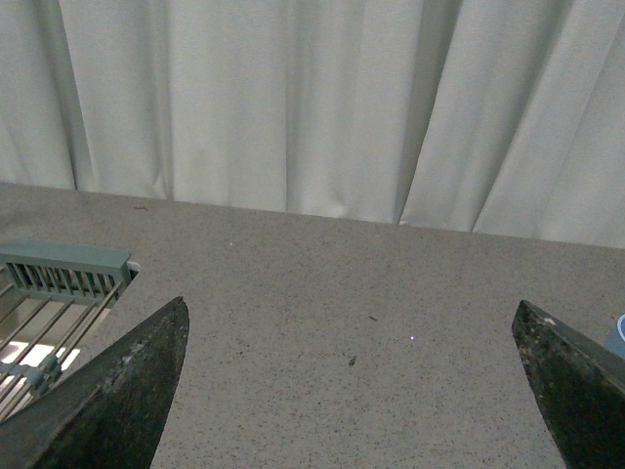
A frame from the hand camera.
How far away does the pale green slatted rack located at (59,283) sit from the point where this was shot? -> 53.9 cm
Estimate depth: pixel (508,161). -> 59.3 cm
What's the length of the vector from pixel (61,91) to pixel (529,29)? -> 70.5 cm
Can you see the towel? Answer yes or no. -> no
